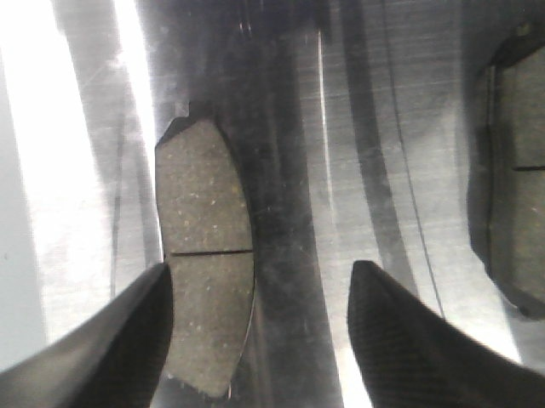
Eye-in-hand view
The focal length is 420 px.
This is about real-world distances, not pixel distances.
The segment joining point (109, 80) and point (112, 162) has a length of 31 millimetres.
The distance from the camera to point (501, 286) is 164 millimetres.
The range from the camera to point (336, 40) is 161 millimetres.
By my estimate, point (112, 162) is 164 millimetres from the camera.
